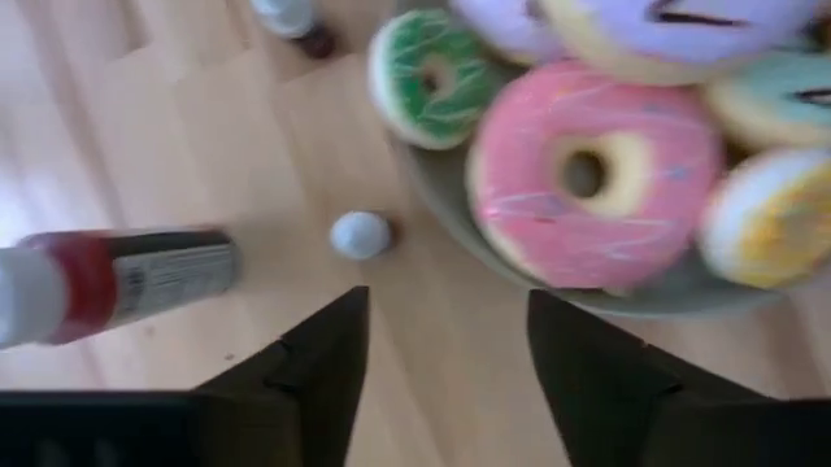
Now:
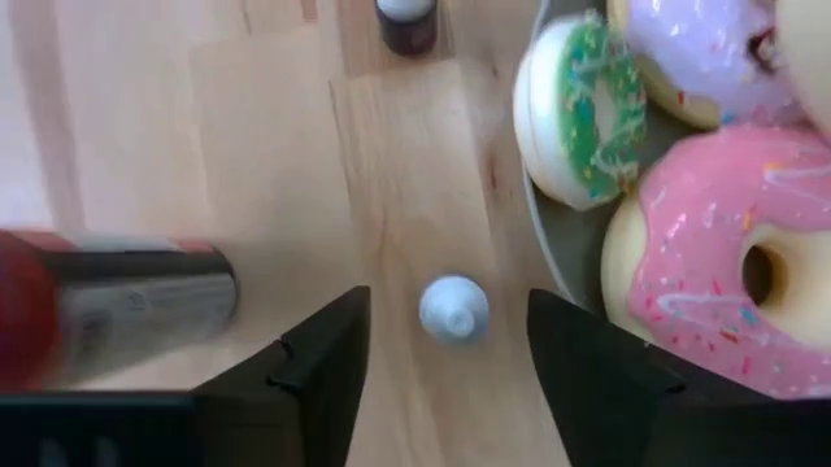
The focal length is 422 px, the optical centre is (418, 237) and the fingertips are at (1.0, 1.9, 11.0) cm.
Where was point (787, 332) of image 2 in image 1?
[593, 209]
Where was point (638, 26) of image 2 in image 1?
[463, 5]
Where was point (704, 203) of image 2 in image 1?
[512, 129]
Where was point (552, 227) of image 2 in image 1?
[434, 166]
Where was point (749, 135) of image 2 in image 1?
[544, 72]
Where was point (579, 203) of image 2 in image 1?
[432, 145]
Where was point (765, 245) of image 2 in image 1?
[585, 150]
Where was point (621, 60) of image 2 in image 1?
[440, 37]
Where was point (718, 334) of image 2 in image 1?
[538, 220]
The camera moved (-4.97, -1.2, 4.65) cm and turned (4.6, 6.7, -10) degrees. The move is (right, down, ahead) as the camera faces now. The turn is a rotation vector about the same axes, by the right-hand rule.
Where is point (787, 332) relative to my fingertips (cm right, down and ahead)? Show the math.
Same point in image 1: (593, 209)
Lens distortion: small
With the camera's turn undone = (593, 209) rotated by (-4.6, -6.7, 10) degrees = (537, 269)
Disparity in x = 537 - 787 = -250 px
Pixels from centre = 537 - 418 = 119 px
Depth = (focal length * move right - pixels from centre * move ahead) / disparity = (422 * (-4.97) - 119 * 4.65) / (-250) = (-2097.34 - 553.35) / (-250) = -2650.69 / (-250) = 10.6 cm
Right of the camera = (x - centre x) * depth / focal length = (787 - 418) * 10.6 / 422 = 9.3 cm
Down from the camera = (y - centre y) * depth / focal length = (332 - 237) * 10.6 / 422 = 2.4 cm
From the fingertips = (right, down, depth) - fingertips = (9.3, 2.4, 10.6) - (1.0, 1.9, 11.0) = (8.3, 0.5, -0.4) cm
If I closed now, would that point be between the fingertips? no
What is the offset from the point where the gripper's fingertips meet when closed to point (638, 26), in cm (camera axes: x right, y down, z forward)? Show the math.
Same point in image 1: (463, 5)
Lens distortion: small
With the camera's turn undone = (463, 5) rotated by (-4.6, -6.7, 10) degrees = (448, 56)
Disparity in x = 448 - 638 = -190 px
Pixels from centre = 448 - 418 = 30 px
Depth = (focal length * move right - pixels from centre * move ahead) / disparity = (422 * (-4.97) - 30 * 4.65) / (-190) = (-2097.34 - 139.5) / (-190) = -2236.84 / (-190) = 11.8 cm
Right of the camera = (x - centre x) * depth / focal length = (638 - 418) * 11.8 / 422 = 6.2 cm
Down from the camera = (y - centre y) * depth / focal length = (26 - 237) * 11.8 / 422 = -5.9 cm
From the fingertips = (right, down, depth) - fingertips = (6.2, -5.9, 11.8) - (1.0, 1.9, 11.0) = (5.2, -7.8, 0.8) cm
If I closed now, would that point be between the fingertips? no
